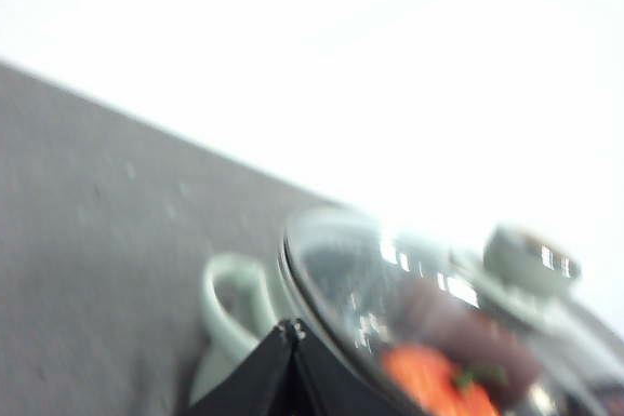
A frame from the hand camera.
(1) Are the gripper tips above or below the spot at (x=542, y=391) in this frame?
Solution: above
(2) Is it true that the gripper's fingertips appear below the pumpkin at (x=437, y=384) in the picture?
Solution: no
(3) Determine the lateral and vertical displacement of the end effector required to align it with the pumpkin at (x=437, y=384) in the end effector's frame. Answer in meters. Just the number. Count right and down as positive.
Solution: (0.084, 0.107)
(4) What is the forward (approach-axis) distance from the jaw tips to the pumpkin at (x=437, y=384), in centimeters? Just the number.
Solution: 12.0
